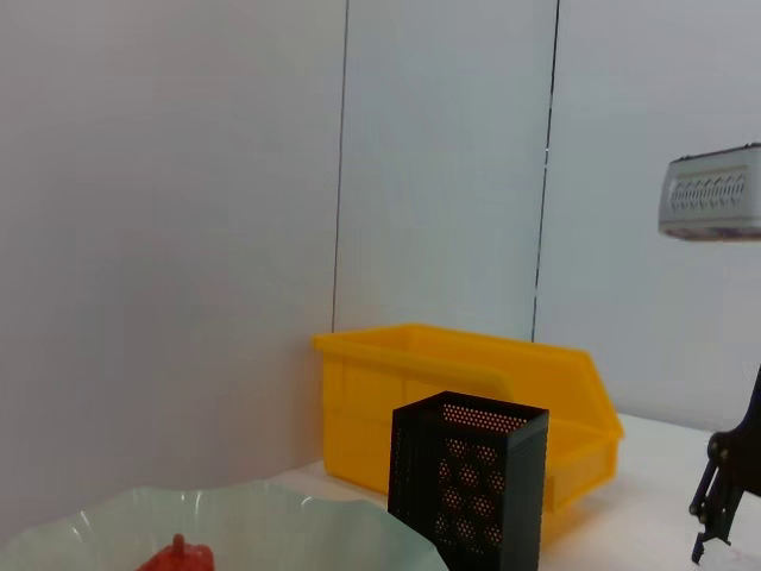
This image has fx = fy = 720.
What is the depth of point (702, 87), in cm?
84.7
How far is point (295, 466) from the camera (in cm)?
64.0
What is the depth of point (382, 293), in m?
0.713
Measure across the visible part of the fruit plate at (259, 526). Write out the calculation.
Actual size ≈ 18.9 cm
Edges: (43, 526), (404, 526)
Size in pixels = 404 - 43 = 361 px
